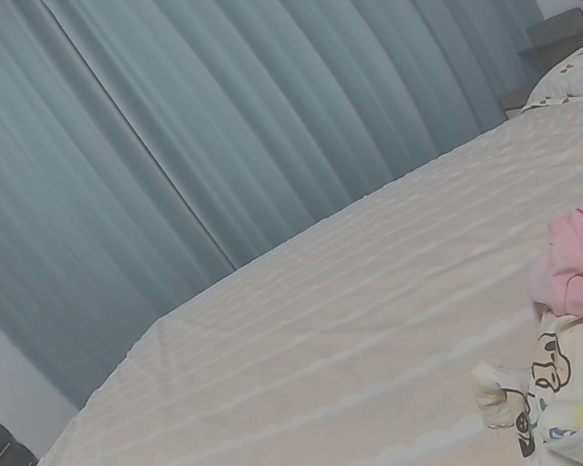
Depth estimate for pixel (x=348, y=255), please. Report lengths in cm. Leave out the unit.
64.9
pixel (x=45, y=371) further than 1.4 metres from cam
yes
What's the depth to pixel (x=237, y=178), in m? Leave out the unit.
1.431
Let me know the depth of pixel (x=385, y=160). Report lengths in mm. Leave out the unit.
1350
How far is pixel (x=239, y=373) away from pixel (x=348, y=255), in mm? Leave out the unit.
317
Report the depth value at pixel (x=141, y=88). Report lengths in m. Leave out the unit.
1.377
